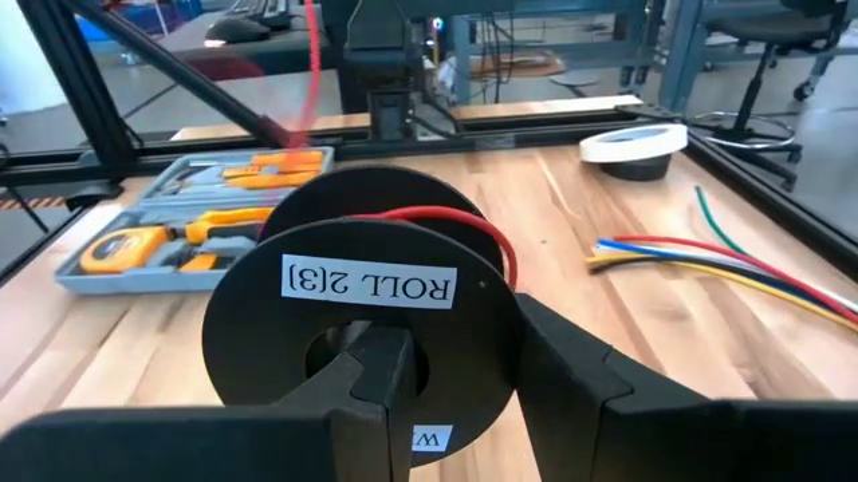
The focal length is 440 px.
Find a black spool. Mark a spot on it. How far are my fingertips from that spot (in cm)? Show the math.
Where the fingertips would meet: at (468, 314), depth ≈ 10.9 cm
Black spool: at (365, 301), depth ≈ 8.8 cm
Ahead = object depth - fingertip depth = 8.8 - 10.9 = -2.1 cm
Right of the fingertips ≈ -2.3 cm
Down from the fingertips ≈ -0.6 cm
Distance = √(ahead² + right² + down²) = √((-2.1)² + (-2.3)² + (-0.6)²) = 3.2 cm
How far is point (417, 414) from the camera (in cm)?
9.9
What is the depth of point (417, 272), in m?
0.09
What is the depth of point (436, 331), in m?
0.09
